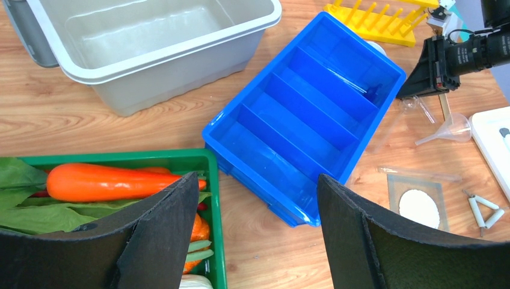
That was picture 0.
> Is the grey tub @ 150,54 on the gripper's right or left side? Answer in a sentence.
The grey tub @ 150,54 lies to the gripper's left.
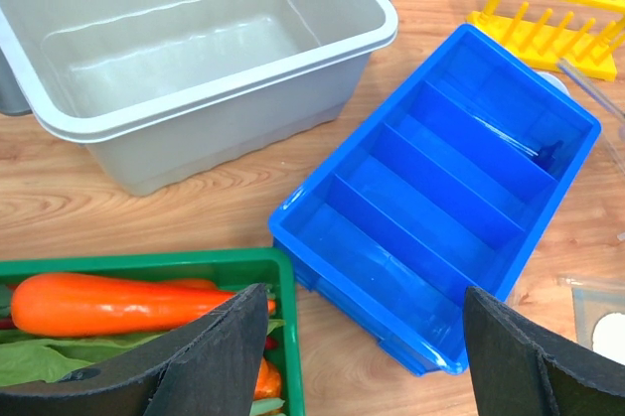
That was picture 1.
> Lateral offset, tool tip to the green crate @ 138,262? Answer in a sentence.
The lateral offset of the green crate @ 138,262 from the gripper fingertips is 0.176 metres to the left.
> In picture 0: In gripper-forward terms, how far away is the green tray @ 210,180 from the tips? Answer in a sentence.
The along-axis distance from the fingertips to the green tray @ 210,180 works out to 0.101 metres.
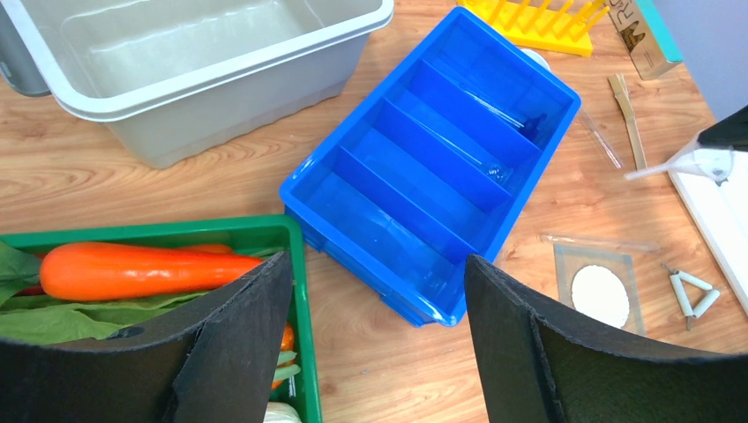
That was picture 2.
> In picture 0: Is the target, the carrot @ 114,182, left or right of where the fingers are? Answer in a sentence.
With respect to the fingers, the carrot @ 114,182 is located on the left.
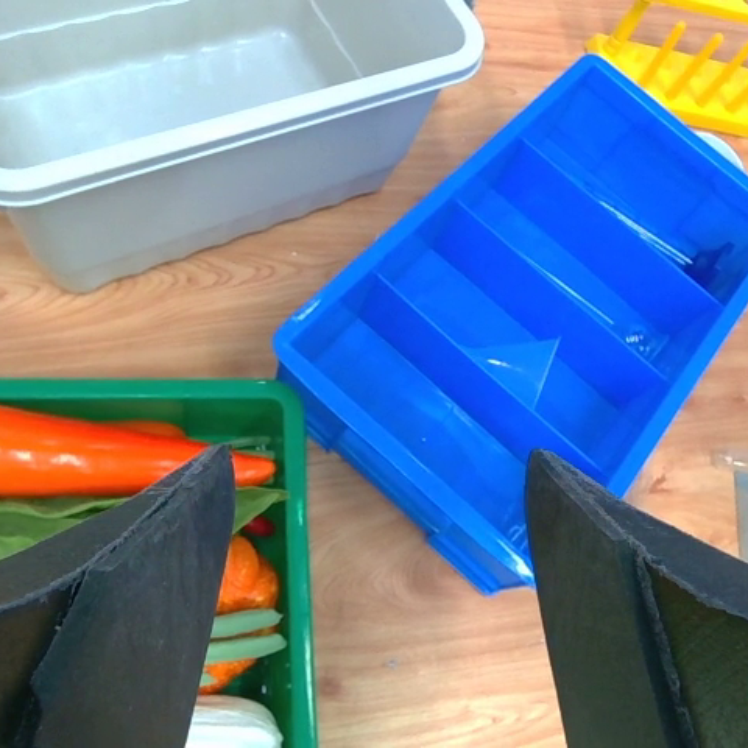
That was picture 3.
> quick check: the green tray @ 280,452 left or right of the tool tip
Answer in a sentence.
From the hand's current position, the green tray @ 280,452 is to the left.
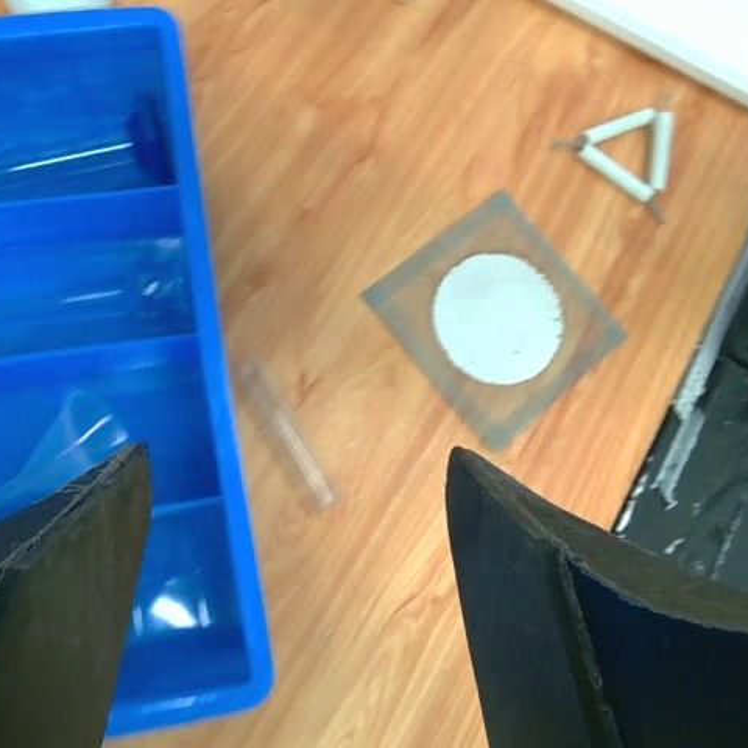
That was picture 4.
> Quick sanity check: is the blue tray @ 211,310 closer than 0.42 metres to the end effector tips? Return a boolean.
True
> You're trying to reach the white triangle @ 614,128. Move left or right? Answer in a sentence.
To reach the white triangle @ 614,128, the hand has to go right.
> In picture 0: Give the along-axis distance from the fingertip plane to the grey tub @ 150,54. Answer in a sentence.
The forward offset of the grey tub @ 150,54 from the gripper's fingertips along the approach axis is 0.187 metres.
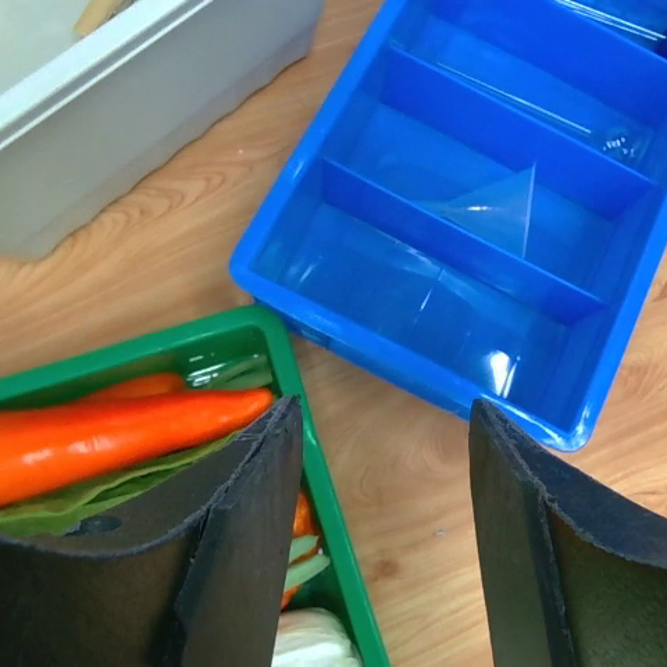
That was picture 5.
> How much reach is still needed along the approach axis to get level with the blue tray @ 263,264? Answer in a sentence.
The axial distance from the jaws to the blue tray @ 263,264 is 0.149 metres.
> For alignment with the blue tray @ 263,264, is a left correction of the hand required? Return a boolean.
True
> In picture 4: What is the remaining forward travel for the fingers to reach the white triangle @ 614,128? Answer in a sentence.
The gripper's remaining advance to be level with the white triangle @ 614,128 is 0.337 metres.
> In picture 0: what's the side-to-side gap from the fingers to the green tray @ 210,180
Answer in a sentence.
The horizontal offset in the image from the tool tip to the green tray @ 210,180 is 0.064 metres to the left.
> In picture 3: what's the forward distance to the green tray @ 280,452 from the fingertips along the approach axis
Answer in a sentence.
The green tray @ 280,452 lies ahead of the gripper tips, along the gripper axis, by 0.121 metres.
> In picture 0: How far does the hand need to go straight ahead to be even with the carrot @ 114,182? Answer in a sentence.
The forward distance from the fingertips along the approach axis to the carrot @ 114,182 is 0.077 metres.
